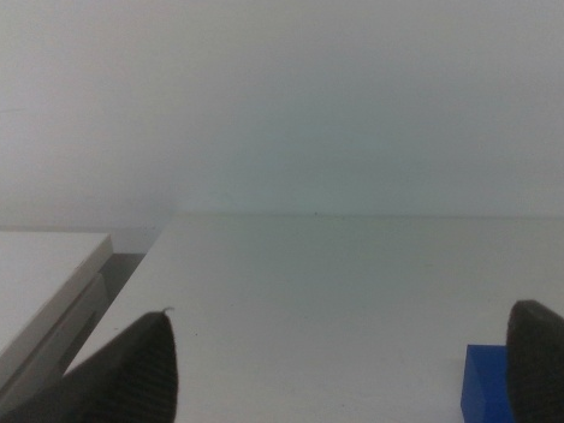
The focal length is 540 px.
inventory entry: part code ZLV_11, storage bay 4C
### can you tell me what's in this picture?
a mostly bare pale surface against a plain wall, with a blue block at the lower right, a pale boxy thing on the left and dark gripper fingers at the bottom edges.

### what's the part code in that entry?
the part code is ZLV_11.

### In the left-right direction, how far is the blue cube @ 486,382 from the fingers? (in centimeters)
9.4cm to the right or so.

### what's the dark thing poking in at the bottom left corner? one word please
gripper

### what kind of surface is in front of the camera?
it's a plain, pale, flat surface that looks like a tabletop.

